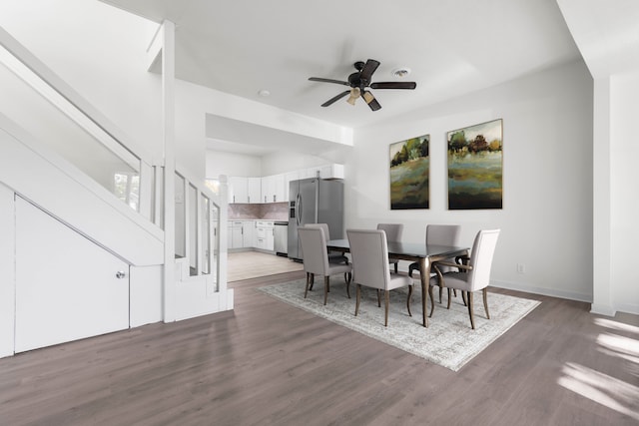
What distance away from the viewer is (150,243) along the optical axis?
9.08 ft

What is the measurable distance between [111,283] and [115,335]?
0.44 metres

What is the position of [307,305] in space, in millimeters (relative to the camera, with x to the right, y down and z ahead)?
(-141, 1047, 3357)

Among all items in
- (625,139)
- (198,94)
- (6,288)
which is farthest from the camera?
(198,94)

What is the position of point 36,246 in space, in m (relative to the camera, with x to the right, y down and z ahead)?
(-2.17, 0.26, 2.29)

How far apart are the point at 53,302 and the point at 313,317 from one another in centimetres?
215

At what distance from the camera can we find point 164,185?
2.90 meters

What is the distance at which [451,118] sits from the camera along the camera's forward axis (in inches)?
179

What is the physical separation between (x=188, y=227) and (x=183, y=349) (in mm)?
1243

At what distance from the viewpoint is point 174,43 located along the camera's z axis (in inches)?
119

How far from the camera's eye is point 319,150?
6293mm

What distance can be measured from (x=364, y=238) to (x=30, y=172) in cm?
273

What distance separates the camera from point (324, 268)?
3449 millimetres

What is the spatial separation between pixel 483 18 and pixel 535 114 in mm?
1715

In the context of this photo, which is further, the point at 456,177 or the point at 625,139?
the point at 456,177

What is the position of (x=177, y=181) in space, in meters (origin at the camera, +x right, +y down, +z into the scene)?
(-1.84, -0.41, 3.85)

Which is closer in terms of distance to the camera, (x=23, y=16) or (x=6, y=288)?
(x=6, y=288)

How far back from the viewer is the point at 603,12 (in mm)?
2154

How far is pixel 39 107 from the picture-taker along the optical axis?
3.12 m

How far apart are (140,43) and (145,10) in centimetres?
112

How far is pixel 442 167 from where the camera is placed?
15.3 ft

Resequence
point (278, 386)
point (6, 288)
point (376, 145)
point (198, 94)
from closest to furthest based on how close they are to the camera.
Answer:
point (278, 386) < point (6, 288) < point (198, 94) < point (376, 145)
